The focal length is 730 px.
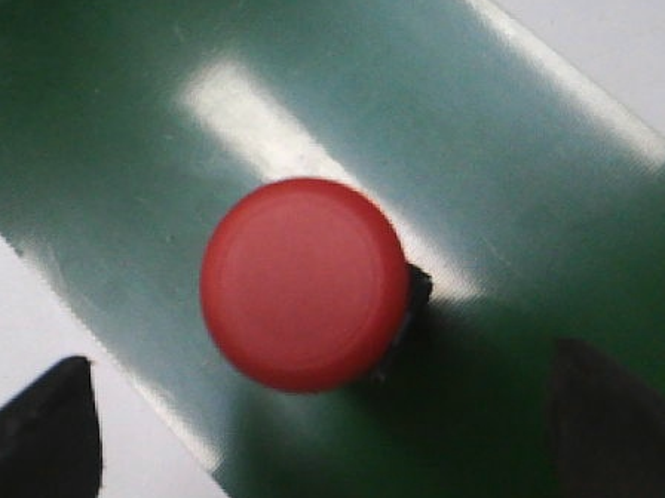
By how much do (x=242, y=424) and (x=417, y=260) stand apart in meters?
0.065

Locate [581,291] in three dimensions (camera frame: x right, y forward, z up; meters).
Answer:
(0.063, 0.189, -0.011)

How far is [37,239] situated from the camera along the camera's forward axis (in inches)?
8.51

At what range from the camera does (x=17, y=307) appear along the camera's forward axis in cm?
28.9

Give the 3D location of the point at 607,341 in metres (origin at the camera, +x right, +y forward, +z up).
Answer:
(0.069, 0.187, -0.023)

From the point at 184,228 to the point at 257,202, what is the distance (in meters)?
0.076

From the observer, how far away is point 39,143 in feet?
0.725

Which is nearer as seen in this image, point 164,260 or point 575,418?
point 575,418

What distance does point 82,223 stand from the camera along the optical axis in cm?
21.4

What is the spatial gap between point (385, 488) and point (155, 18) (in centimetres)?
15.0

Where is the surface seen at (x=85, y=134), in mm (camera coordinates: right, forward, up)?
(-75, 218, 35)

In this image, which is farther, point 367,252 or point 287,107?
point 287,107

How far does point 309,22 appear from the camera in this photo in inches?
8.29

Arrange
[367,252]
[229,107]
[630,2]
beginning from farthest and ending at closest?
[630,2]
[229,107]
[367,252]

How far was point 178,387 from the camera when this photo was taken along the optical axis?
0.667 feet

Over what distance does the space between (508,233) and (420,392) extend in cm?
4.7

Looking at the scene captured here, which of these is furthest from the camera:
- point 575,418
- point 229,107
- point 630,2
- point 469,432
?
point 630,2

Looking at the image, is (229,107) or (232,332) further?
(229,107)

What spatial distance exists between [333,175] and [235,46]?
0.050 m

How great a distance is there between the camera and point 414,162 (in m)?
0.200

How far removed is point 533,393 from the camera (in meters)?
0.189

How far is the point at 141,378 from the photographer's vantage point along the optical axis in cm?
20.6

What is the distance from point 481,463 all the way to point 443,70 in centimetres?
10.4
